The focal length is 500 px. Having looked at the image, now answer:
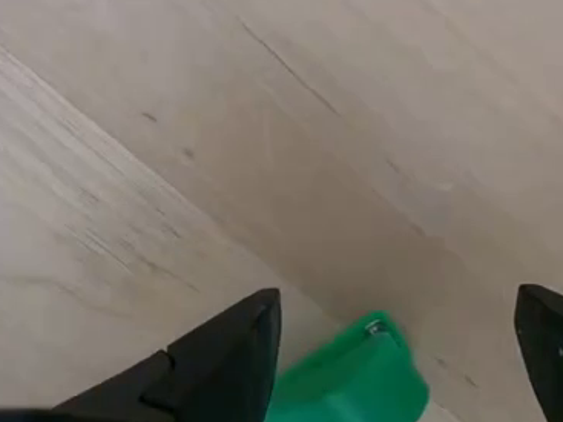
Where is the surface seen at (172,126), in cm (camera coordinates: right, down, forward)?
(-2.3, -1.8, 11.2)

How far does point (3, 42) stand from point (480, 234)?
0.364ft

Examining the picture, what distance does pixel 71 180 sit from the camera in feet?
0.375

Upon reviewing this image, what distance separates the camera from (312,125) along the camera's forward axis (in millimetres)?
111

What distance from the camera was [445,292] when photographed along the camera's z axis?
0.116m

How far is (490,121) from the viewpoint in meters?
0.109

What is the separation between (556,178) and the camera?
11.1cm

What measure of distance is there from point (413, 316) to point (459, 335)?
0.043 ft

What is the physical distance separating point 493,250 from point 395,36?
5.5cm

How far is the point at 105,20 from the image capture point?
108 mm

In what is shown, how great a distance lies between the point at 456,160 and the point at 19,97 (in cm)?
9.5

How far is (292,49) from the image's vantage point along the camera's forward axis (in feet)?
0.354

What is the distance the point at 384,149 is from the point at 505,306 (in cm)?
5.0

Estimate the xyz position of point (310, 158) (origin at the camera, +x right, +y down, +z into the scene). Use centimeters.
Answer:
(0.7, -1.2, 11.2)

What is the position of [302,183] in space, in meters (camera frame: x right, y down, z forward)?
(0.005, -0.006, 0.113)

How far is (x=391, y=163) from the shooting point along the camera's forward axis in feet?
0.366

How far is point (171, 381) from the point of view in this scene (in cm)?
6.6
